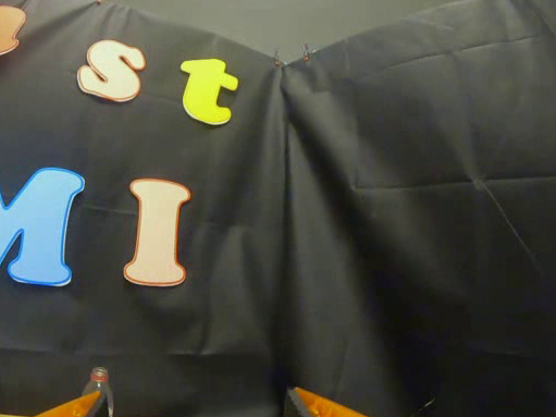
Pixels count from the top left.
What's the camera's distance to the point at (325, 174)? Use cm.
about 94.3 centimeters
Looking from the camera, how much further away is the point at (232, 89) than the point at (33, 159)? Use cm.
about 42.0 centimeters
I want to know how far the point at (162, 51) is from the camera. Use cm.
about 92.7 centimeters
how far is it the point at (53, 196) to the point at (33, 159)
Use cm.
about 11.4 centimeters
How far does the point at (190, 140) lie from the point of view of this shot? Use cm.
about 91.7 centimeters
